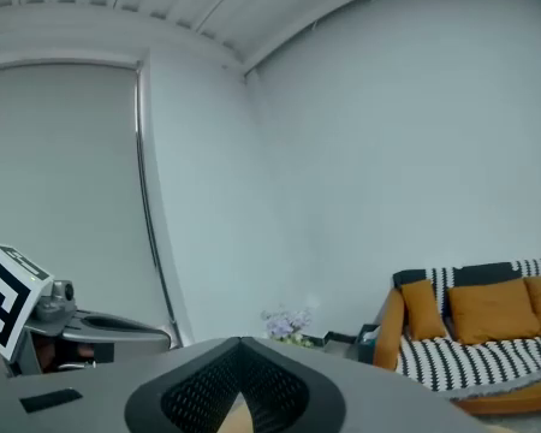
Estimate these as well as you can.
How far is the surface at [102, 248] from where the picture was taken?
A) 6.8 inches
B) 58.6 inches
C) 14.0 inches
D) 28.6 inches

D

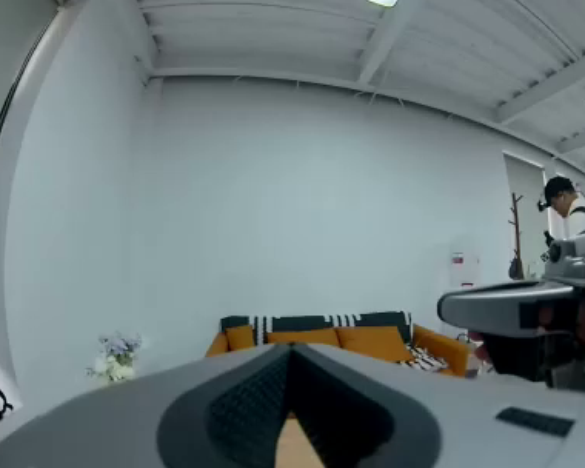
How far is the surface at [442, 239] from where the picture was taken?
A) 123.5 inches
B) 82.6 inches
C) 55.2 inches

B

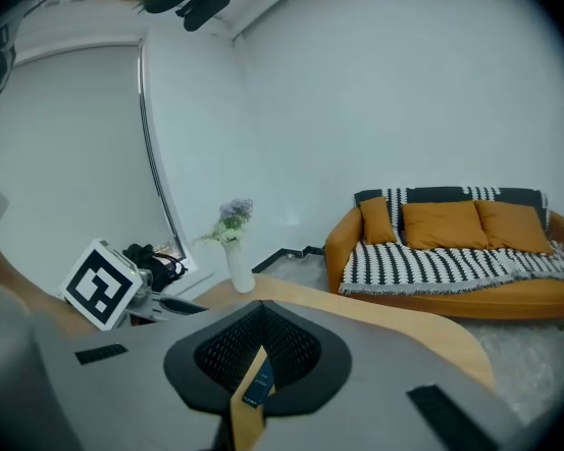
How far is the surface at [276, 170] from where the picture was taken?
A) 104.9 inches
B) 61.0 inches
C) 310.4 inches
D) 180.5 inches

B

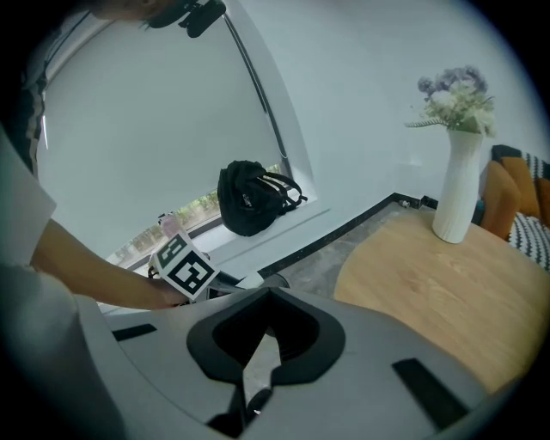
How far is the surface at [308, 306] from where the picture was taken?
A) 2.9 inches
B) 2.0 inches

A

